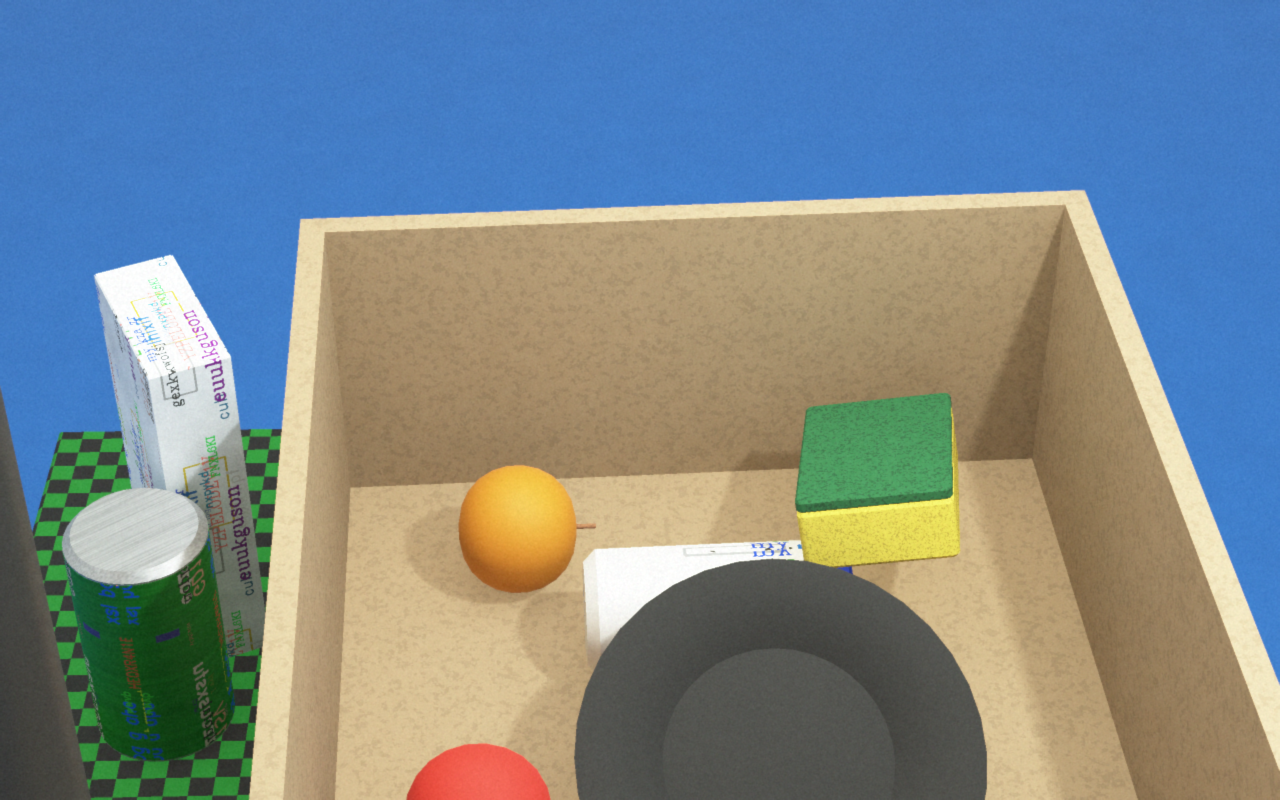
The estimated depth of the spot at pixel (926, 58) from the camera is 2.89 m.
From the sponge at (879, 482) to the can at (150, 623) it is 0.35 m.
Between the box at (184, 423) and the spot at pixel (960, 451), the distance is 0.44 m.
